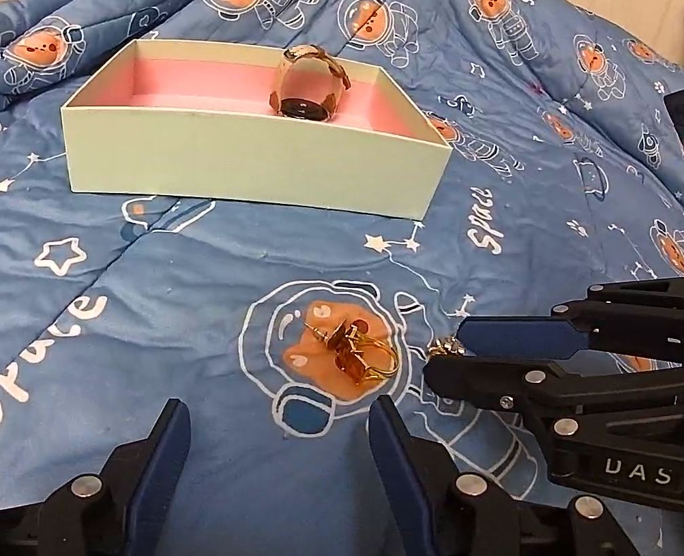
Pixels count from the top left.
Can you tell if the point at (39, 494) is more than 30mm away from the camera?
Yes
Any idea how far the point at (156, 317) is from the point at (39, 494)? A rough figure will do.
78mm
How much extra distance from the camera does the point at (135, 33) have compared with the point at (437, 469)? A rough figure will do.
219mm
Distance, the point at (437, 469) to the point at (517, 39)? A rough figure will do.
578mm
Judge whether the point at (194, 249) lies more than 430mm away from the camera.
No
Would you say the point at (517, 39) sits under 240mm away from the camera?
No
